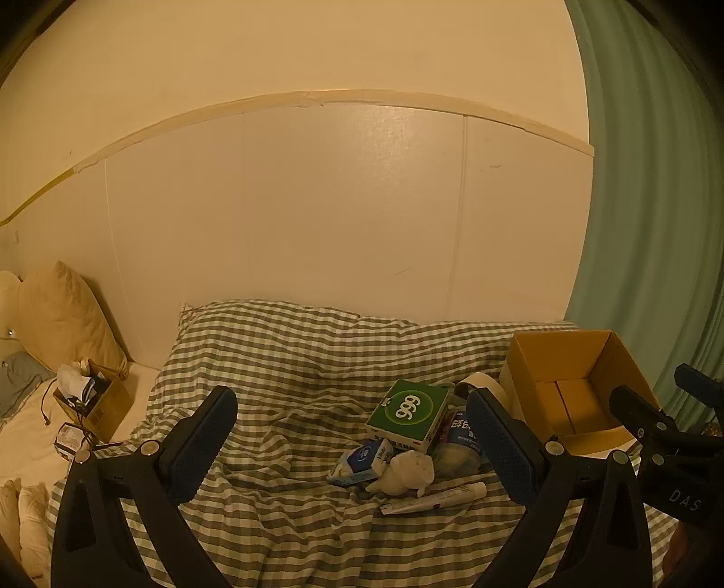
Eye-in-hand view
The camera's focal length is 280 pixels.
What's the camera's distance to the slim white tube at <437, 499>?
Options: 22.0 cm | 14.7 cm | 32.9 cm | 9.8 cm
22.0 cm
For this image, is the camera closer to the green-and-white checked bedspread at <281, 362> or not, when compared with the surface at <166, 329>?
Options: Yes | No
Yes
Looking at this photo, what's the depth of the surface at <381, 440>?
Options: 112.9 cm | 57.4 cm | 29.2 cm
29.2 cm
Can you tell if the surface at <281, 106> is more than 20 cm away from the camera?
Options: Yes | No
Yes
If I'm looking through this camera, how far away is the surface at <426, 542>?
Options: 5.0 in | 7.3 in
7.3 in
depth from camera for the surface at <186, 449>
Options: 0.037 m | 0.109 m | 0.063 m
0.063 m
